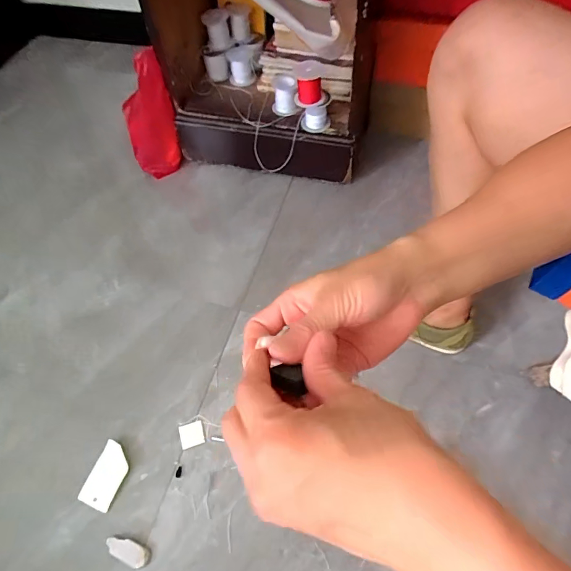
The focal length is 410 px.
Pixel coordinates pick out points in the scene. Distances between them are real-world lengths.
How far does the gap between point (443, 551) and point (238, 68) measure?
0.90 metres

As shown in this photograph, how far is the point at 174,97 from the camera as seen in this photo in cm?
81.5

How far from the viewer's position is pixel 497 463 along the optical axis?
1.917ft

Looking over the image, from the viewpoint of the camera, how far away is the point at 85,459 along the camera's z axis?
61.7 cm

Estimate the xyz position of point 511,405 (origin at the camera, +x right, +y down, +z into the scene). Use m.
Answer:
(0.345, 0.183, 0.625)

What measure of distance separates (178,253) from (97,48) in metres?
0.89

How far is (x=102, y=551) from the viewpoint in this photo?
0.55m

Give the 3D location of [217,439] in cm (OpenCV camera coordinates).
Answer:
(-10.3, 23.4, 62.2)

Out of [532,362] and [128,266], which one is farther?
[128,266]

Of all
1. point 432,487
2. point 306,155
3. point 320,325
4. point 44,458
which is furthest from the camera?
point 306,155

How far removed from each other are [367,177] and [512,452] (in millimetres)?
581

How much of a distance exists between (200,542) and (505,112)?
0.63m

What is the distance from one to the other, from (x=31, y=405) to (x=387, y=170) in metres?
0.81

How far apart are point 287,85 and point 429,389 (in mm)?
620

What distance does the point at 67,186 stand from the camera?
94.0cm

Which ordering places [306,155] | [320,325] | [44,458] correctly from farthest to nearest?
[306,155] > [44,458] > [320,325]

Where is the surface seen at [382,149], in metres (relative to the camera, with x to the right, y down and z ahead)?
(0.221, -0.309, 0.932)

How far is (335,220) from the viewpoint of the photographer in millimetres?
823

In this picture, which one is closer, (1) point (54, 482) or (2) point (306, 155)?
(1) point (54, 482)

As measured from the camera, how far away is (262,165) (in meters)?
0.86

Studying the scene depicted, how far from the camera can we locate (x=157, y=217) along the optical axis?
85.8 cm

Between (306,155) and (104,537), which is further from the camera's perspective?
(306,155)

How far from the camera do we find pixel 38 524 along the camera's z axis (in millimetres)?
577
